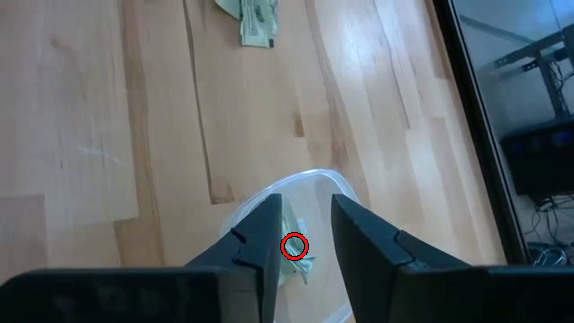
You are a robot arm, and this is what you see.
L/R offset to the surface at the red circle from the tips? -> 0.3 centimetres to the left
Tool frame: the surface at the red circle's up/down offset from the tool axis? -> 8.2 centimetres down
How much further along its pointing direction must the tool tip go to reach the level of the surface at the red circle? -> 8.6 centimetres
